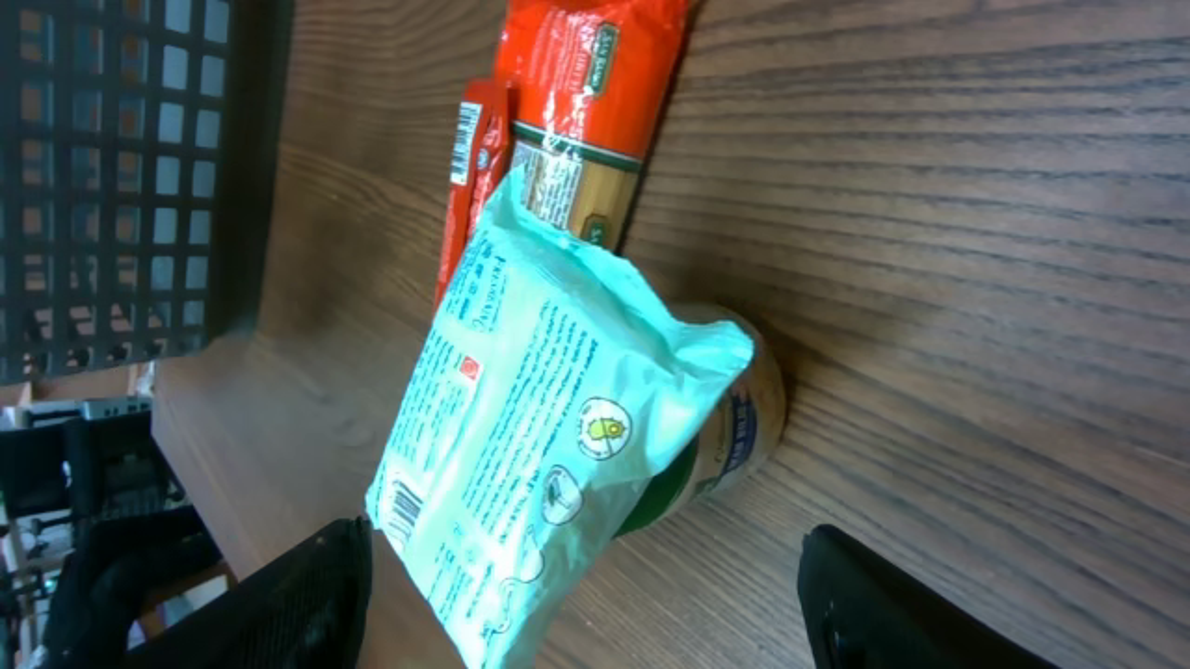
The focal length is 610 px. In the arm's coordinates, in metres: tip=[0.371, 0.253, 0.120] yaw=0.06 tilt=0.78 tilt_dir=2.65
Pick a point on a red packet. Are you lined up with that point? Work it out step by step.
Red packet: pixel (480, 155)
Spot straight below the gripper: (847, 425)
Offset right in the picture ≈ -0.129 m
Offset up in the picture ≈ 0.097 m
Picture right, in the arm's axes = (cos(yaw), sin(yaw)) = (cos(0.06), sin(0.06)) = (0.998, 0.060)
Picture up, in the arm's axes = (-sin(yaw), cos(yaw)) = (-0.060, 0.998)
Move = offset right · picture right + offset up · picture up = -0.129 · (0.998, 0.060) + 0.097 · (-0.060, 0.998) = (-0.135, 0.089) m
New position = tip + move = (0.371, 0.253) + (-0.135, 0.089) = (0.236, 0.342) m
Distance to move = √((-0.135)² + 0.089²) = 0.162 m
Lined up (within 0.02 m)? 0.162 ≥ 0.02, so no
